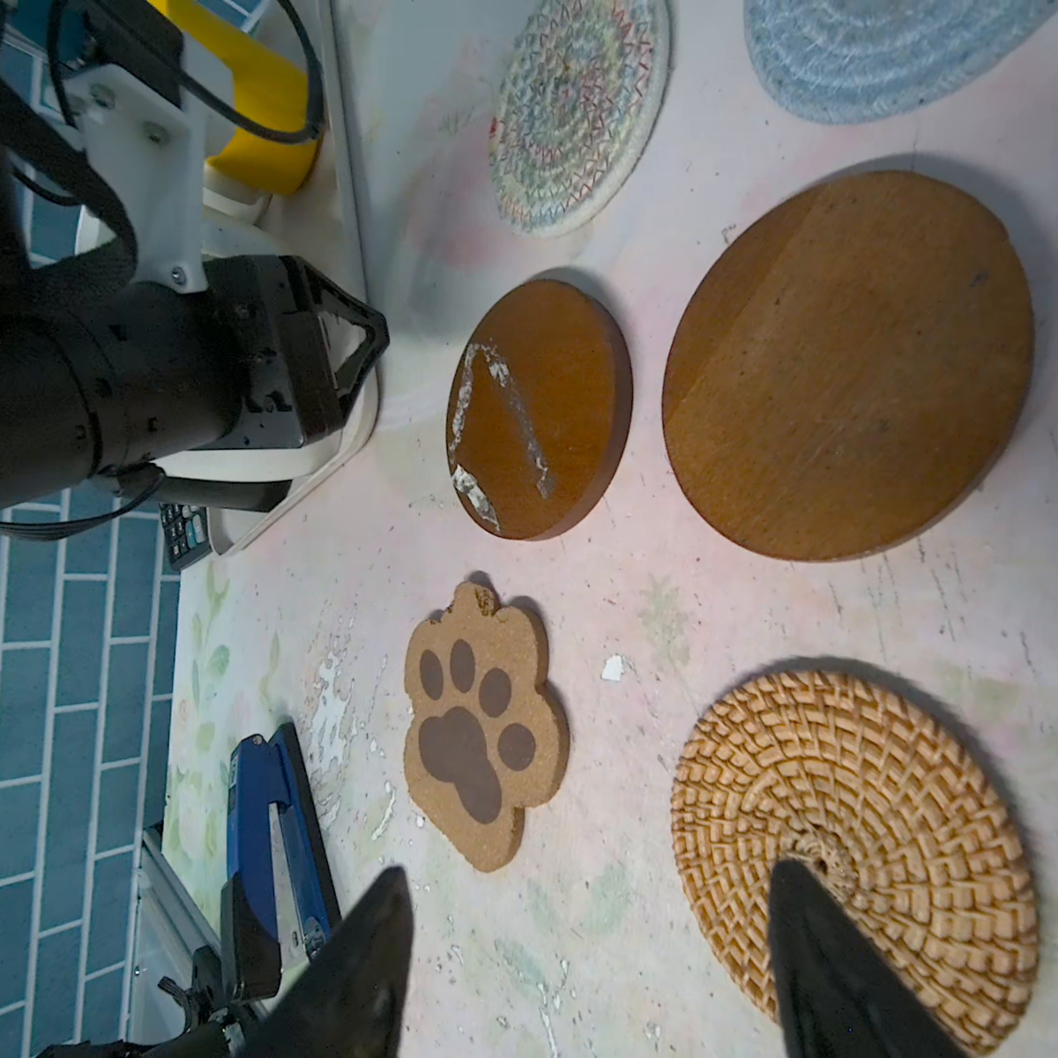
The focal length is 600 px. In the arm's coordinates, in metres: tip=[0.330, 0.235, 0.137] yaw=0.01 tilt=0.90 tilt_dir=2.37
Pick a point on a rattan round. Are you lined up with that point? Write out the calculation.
Rattan round: pixel (912, 778)
Going straight down, the gripper lands at: (835, 764)
Error right in the image ≈ 0.021 m
Error up in the image ≈ -0.001 m
Image right, in the arm's axes = (cos(yaw), sin(yaw)) = (cos(0.01), sin(0.01)) = (1.000, 0.010)
Image up, in the arm's axes = (-sin(yaw), cos(yaw)) = (-0.010, 1.000)
Move = error right × image right + error up × image up = 0.021 × (1.000, 0.010) + (-0.001) × (-0.010, 1.000) = (0.021, -0.001) m
Target = tip + move = (0.330, 0.235) + (0.021, -0.001) = (0.351, 0.234) m
Distance to move = √(0.021² + (-0.001)²) = 0.021 m
Lined up (within 0.02 m)? 0.021 ≥ 0.02, so no
